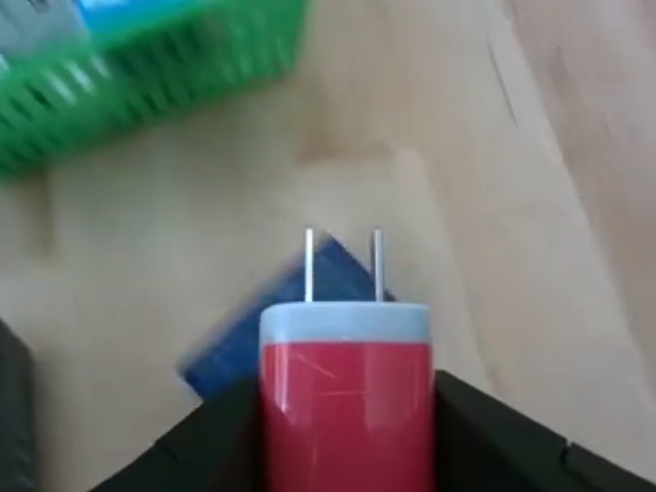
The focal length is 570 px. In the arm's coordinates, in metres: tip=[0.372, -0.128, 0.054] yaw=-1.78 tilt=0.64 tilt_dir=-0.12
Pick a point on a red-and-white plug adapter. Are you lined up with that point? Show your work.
Red-and-white plug adapter: pixel (346, 404)
Spot straight below the gripper: (347, 393)
Offset right in the image ≈ 0.000 m
Offset up in the image ≈ -0.004 m
Image right, in the arm's axes = (cos(yaw), sin(yaw)) = (cos(-1.78), sin(-1.78)) = (-0.208, -0.978)
Image up, in the arm's axes = (-sin(yaw), cos(yaw)) = (0.978, -0.208)
Move = offset right × image right + offset up × image up = 0.000 × (-0.208, -0.978) + (-0.004) × (0.978, -0.208) = (-0.004, 0.001) m
Target = tip + move = (0.372, -0.128) + (-0.004, 0.001) = (0.368, -0.127) m
Length of the move = √((-0.004)² + 0.001²) = 0.004 m
Lined up (within 0.02 m)? 0.004 < 0.02, so yes
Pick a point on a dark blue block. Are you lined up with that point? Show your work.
Dark blue block: pixel (330, 275)
Spot straight below the gripper: (347, 393)
Offset right in the image ≈ -0.002 m
Offset up in the image ≈ 0.040 m
Image right, in the arm's axes = (cos(yaw), sin(yaw)) = (cos(-1.78), sin(-1.78)) = (-0.208, -0.978)
Image up, in the arm's axes = (-sin(yaw), cos(yaw)) = (0.978, -0.208)
Move = offset right × image right + offset up × image up = -0.002 × (-0.208, -0.978) + 0.040 × (0.978, -0.208) = (0.040, -0.006) m
Target = tip + move = (0.372, -0.128) + (0.040, -0.006) = (0.412, -0.134) m
Length of the move = √(0.040² + (-0.006)²) = 0.040 m
Lined up (within 0.02 m)? 0.040 ≥ 0.02, so no
